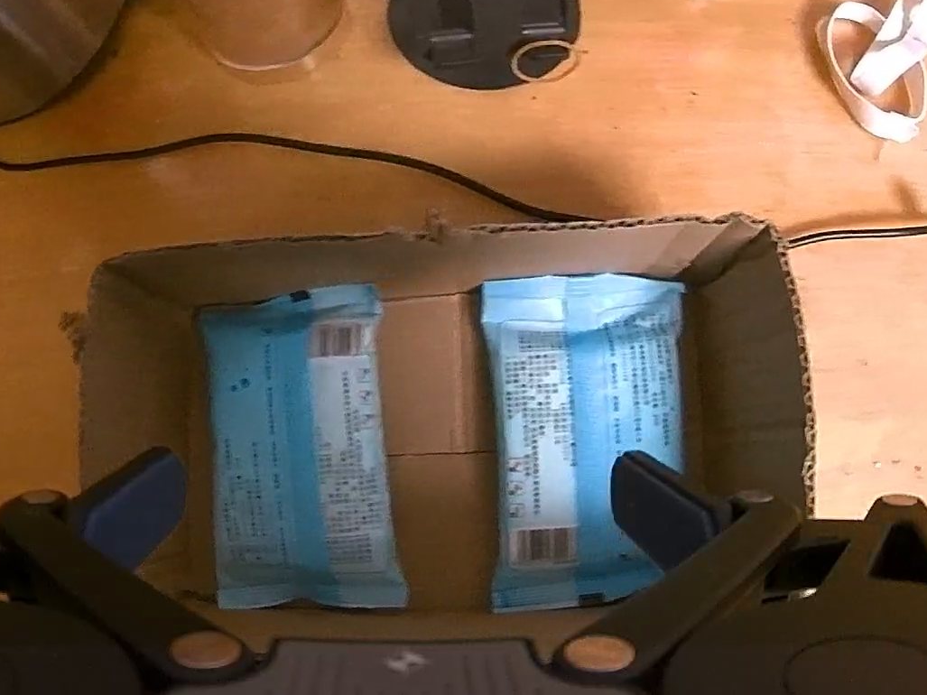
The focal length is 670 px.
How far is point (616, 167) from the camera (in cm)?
28.0
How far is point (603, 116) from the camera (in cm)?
28.6
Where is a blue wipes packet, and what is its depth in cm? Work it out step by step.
Position in the image: (301, 474)
Edge pixels: (213, 456), (384, 445)
Apparent span = sqrt((384 - 213)**2 + (456 - 445)**2) = 171 px
Real span ~ 6.5 cm
Distance = focal length * real span / apparent span = 670 * 6.5 / 171 = 25.5 cm
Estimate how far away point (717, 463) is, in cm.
22.7
